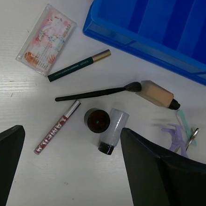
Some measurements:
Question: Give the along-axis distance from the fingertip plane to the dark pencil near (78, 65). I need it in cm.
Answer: around 20.4cm

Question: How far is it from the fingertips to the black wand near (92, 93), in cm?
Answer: around 22.0cm

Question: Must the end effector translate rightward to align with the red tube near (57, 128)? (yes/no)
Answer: no

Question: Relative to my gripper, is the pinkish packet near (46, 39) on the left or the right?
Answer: left

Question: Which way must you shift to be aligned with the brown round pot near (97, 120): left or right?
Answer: right

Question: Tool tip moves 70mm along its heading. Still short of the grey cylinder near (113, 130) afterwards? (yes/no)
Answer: yes

